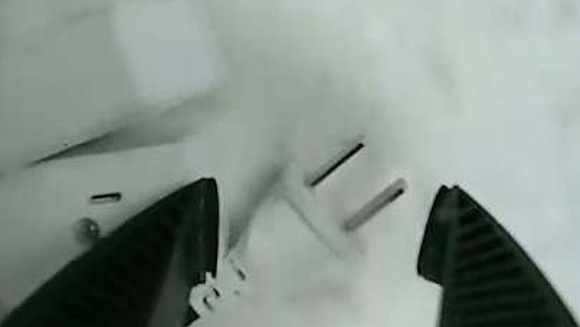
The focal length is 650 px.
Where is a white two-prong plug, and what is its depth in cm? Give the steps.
Pixel: (301, 236)
Edge pixels: (256, 210), (343, 276)
Size in pixels = sqrt((343 - 256)^2 + (276 - 210)^2) = 109 px
Physical size: about 2.6 cm
Distance from the camera = focal length * physical size / size in pixels = 650 * 2.6 / 109 = 15.5 cm
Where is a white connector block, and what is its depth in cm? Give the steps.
Pixel: (76, 92)
Edge pixels: (59, 34), (99, 135)
Size in pixels = sqrt((99 - 59)^2 + (135 - 34)^2) = 109 px
Physical size: about 2.2 cm
Distance from the camera = focal length * physical size / size in pixels = 650 * 2.2 / 109 = 13.1 cm
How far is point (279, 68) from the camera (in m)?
0.149
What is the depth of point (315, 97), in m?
0.148
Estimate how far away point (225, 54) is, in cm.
15.0
